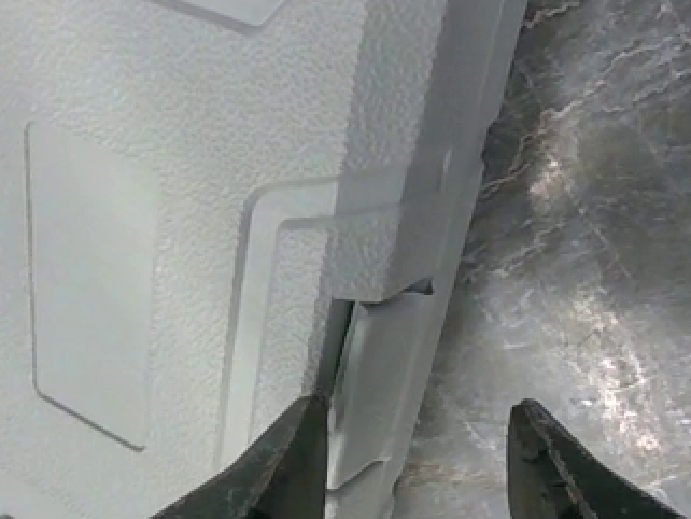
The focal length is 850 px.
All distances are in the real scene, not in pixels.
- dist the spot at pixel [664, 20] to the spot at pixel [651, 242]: 4cm
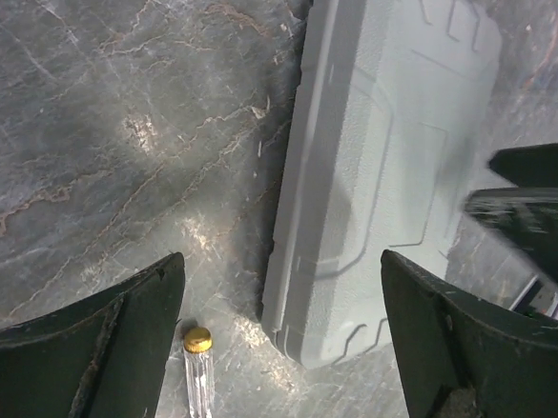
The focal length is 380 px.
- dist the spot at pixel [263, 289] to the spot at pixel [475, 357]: 15cm
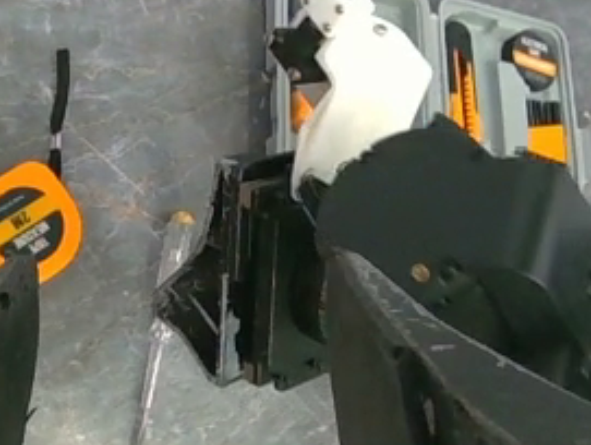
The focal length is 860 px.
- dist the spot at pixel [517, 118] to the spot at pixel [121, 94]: 29cm
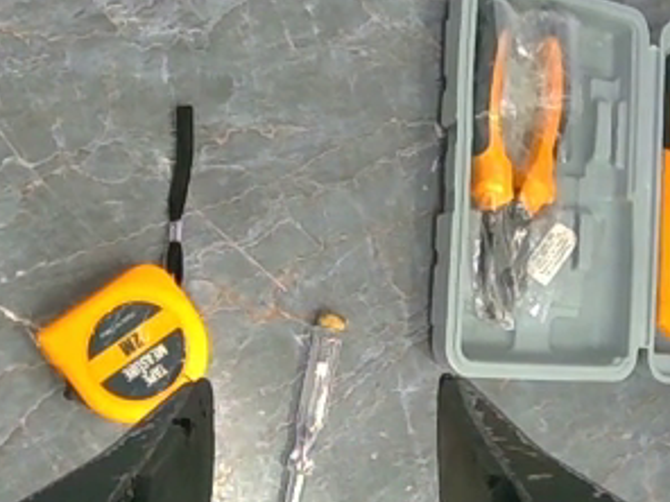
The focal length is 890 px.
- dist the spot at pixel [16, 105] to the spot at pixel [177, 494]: 29cm
